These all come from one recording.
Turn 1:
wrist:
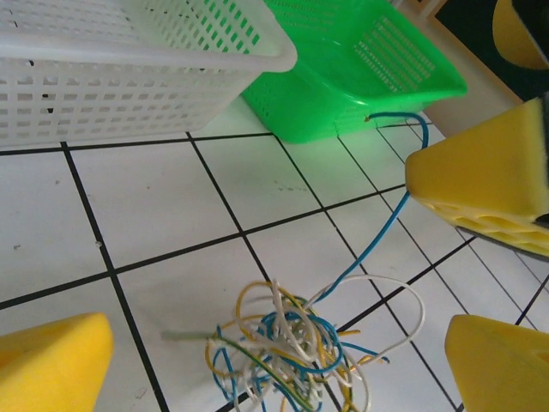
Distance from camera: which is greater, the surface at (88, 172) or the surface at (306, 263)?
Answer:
the surface at (306, 263)
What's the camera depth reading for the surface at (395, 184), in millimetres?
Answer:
approximately 426 millimetres
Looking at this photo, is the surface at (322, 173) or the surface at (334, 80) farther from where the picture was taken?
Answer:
the surface at (334, 80)
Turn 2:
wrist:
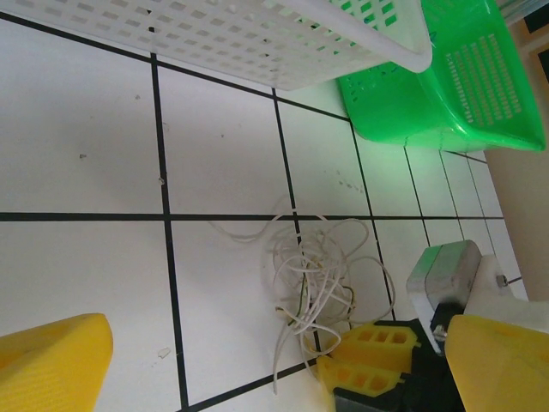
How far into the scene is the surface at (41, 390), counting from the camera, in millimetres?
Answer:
approximately 68 millimetres
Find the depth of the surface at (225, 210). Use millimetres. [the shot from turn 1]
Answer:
approximately 275 millimetres
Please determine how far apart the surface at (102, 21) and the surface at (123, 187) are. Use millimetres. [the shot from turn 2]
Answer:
approximately 83 millimetres
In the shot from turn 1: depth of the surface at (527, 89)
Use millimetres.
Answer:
approximately 564 millimetres
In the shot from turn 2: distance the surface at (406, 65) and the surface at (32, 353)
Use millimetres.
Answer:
approximately 216 millimetres
